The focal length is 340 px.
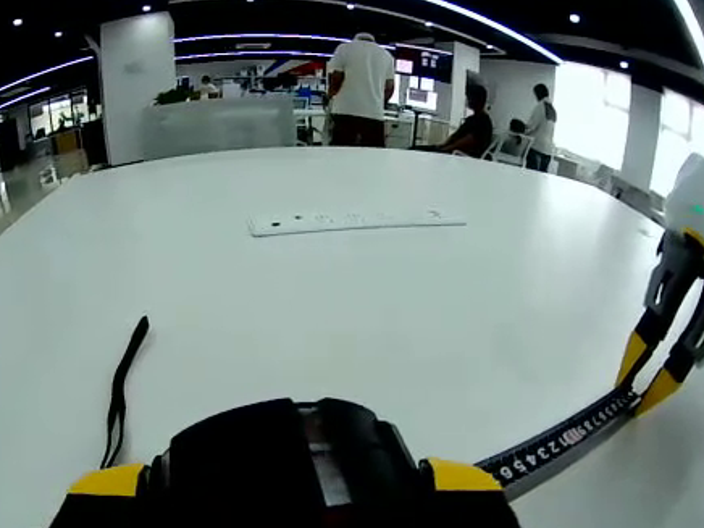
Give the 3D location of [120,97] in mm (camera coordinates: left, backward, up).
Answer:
(3612, -4180, 2950)

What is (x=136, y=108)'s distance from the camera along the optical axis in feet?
14.52

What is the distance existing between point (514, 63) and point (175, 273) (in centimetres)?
738.0

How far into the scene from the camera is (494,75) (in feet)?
19.09

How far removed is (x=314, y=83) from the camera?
553.1 cm

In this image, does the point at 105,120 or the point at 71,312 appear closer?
the point at 71,312

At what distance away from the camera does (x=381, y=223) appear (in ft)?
1.41

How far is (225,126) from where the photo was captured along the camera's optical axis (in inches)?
35.13

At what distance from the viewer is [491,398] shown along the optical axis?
19.0cm

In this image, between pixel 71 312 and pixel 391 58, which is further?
pixel 391 58

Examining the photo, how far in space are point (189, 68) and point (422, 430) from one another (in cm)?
714.9

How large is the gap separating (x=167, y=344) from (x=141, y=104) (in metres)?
6.06

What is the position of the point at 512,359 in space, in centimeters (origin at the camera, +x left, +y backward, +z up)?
(-12.1, -22.5, -6.5)

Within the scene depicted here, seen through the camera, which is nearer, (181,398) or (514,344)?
(181,398)

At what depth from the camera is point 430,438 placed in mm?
160

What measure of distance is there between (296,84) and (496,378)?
6.38 metres

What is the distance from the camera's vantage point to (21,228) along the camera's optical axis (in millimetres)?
372

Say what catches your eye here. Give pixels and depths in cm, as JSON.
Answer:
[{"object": "white counter", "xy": [326, 289], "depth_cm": 27.8}, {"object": "round black tape measure", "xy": [280, 523], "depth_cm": 5.6}]
